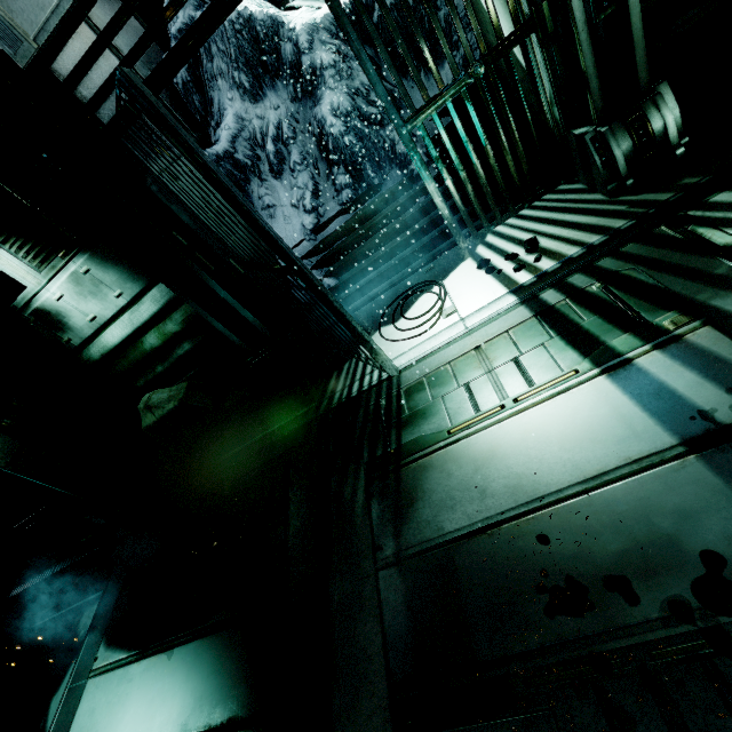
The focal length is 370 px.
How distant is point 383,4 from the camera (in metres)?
2.94

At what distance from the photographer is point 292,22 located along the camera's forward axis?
4.16 meters

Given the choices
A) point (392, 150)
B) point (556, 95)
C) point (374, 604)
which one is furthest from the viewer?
point (392, 150)

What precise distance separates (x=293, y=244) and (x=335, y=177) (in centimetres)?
108

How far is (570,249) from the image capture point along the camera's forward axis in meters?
3.41

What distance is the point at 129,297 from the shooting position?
4.27 m

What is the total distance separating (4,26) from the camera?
2.74 m

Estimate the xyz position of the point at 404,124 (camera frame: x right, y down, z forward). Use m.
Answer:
(0.37, -2.31, 3.49)

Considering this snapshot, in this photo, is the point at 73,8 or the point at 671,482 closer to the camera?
the point at 671,482

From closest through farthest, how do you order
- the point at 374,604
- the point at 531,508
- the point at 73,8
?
the point at 531,508 → the point at 374,604 → the point at 73,8

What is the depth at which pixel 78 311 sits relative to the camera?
14.2 feet

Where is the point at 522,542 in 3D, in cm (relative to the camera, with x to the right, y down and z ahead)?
(94, 106, 220)

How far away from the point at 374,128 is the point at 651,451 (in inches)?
174

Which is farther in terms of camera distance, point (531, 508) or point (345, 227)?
point (345, 227)

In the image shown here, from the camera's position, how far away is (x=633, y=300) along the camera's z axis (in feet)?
8.97

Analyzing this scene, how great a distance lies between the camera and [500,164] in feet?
14.5

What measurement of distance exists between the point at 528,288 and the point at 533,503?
2.00 m

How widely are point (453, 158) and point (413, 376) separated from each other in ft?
7.42

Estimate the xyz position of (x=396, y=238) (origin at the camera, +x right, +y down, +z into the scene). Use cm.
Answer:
(40, -170, 488)

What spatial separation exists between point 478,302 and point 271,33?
3.93 m

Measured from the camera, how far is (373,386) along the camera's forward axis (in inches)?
153

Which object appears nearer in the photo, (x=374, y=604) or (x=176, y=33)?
(x=374, y=604)

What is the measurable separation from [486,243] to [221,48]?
406 cm
